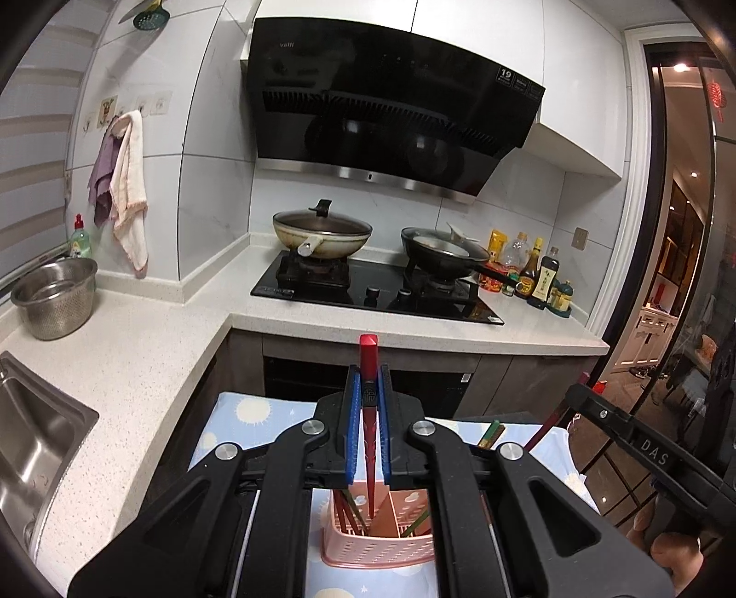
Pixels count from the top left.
Q: Is the black hob at (377,295) located more distant from the camera compared to the white counter at (138,350)?
A: yes
Q: Does the spot at pixel (409,160) appear deeper in the image than the spot at pixel (226,112)?
A: yes
Q: Give the depth of the spot at pixel (145,402) relative to the camera.
A: 310 millimetres
Q: Give me the depth of the spot at pixel (564,311).
A: 1024 millimetres
